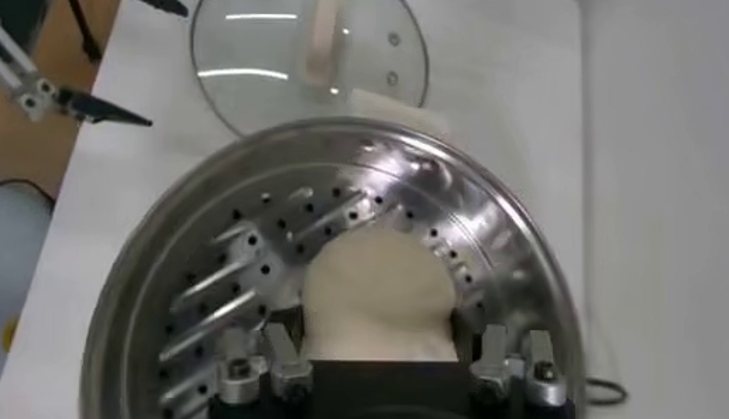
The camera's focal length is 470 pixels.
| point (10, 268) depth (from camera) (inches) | 33.8 |
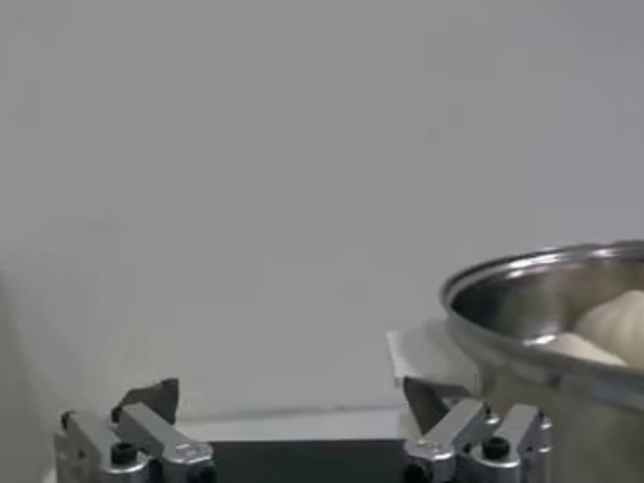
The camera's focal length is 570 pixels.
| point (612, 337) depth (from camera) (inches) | 15.9 |
